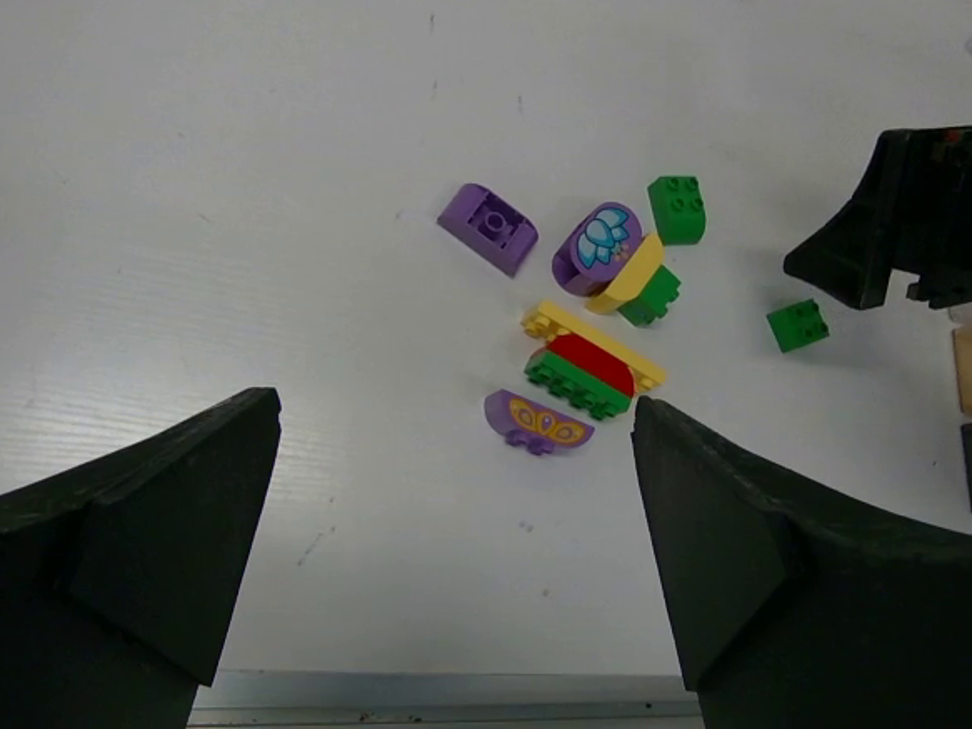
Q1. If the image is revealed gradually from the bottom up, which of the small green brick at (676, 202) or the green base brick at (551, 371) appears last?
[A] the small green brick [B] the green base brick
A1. A

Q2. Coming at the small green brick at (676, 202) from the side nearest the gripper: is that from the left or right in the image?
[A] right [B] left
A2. B

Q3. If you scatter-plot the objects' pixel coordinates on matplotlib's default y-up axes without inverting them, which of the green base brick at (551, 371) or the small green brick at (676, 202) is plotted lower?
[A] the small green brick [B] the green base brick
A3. A

